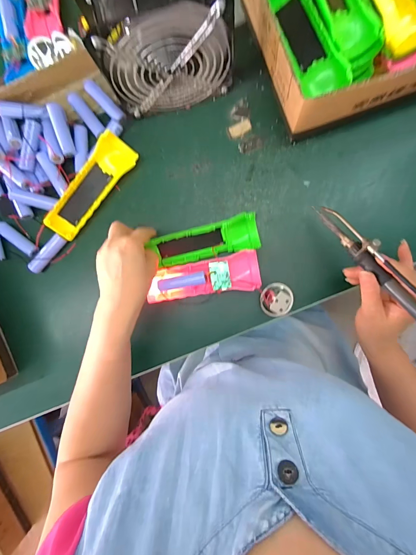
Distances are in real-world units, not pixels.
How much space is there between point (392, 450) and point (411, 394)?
0.158 metres

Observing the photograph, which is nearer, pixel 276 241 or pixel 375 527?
pixel 375 527

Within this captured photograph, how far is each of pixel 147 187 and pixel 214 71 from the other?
0.547ft

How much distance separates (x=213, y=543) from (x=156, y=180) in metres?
0.392

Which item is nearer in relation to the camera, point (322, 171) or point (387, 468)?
point (387, 468)

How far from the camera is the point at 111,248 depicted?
1.107 feet

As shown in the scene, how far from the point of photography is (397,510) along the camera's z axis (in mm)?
188

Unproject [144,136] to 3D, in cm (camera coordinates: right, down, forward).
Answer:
(-8.9, -20.0, 41.5)

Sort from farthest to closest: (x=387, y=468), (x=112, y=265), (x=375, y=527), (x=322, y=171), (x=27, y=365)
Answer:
(x=27, y=365), (x=322, y=171), (x=112, y=265), (x=387, y=468), (x=375, y=527)

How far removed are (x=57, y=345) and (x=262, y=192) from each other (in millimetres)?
386

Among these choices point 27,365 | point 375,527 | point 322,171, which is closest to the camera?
point 375,527

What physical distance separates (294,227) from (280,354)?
0.177 m

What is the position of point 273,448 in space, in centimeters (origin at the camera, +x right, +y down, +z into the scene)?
(4.9, 13.0, 22.3)

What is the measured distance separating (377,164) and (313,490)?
15.21 inches

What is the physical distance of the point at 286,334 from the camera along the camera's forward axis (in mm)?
431

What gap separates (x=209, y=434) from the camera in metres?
0.242

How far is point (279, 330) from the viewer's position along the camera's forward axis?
1.433 feet

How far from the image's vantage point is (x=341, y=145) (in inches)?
15.60

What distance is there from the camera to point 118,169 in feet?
1.356

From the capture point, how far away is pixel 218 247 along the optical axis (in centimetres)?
40.1

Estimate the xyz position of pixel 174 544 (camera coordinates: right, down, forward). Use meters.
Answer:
(-0.022, 0.172, 0.190)

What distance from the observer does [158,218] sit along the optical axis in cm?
42.0

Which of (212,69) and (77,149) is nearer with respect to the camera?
(212,69)
